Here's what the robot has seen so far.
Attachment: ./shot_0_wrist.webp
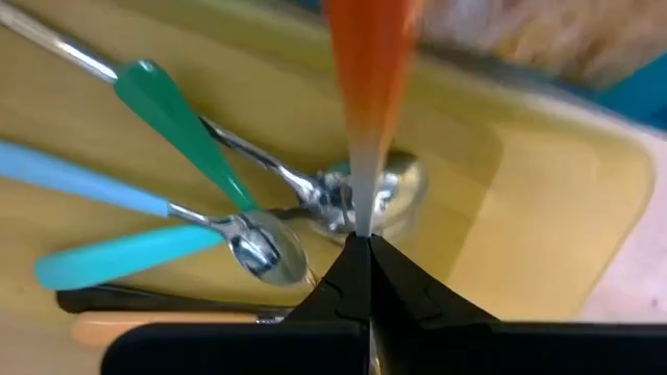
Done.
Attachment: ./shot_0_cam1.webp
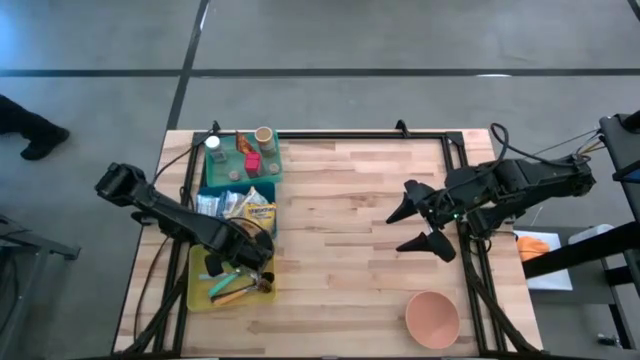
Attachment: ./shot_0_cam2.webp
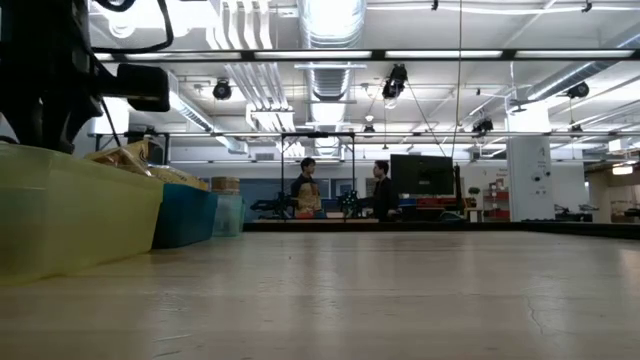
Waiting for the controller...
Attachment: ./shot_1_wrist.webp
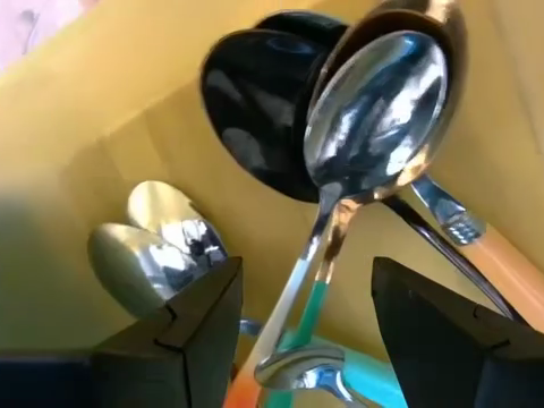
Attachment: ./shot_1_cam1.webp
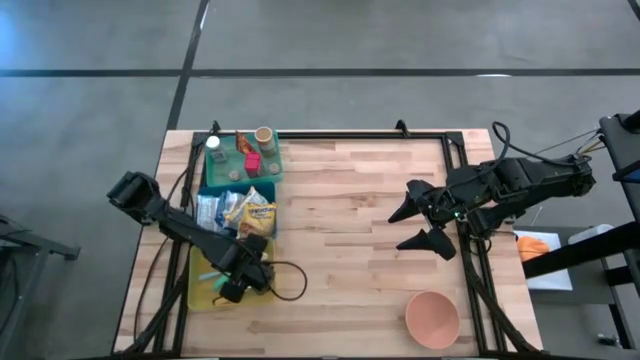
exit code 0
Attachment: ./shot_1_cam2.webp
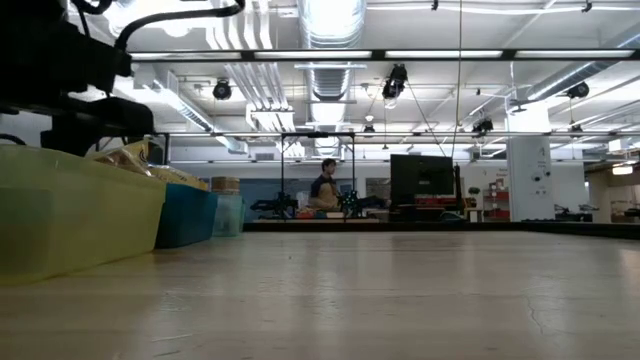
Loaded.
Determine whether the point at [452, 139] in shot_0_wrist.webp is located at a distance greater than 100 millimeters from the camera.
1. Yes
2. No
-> 1
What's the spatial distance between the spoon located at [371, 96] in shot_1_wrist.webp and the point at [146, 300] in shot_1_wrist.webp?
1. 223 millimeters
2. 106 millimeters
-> 2
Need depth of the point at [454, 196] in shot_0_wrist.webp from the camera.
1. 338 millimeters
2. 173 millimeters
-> 2
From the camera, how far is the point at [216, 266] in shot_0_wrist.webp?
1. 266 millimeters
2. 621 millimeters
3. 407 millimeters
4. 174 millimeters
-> 4
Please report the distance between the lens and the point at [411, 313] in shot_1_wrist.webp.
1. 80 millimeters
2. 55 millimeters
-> 1
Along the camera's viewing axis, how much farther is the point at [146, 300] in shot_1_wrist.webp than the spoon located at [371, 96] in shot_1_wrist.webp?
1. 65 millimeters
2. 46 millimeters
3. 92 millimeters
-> 2
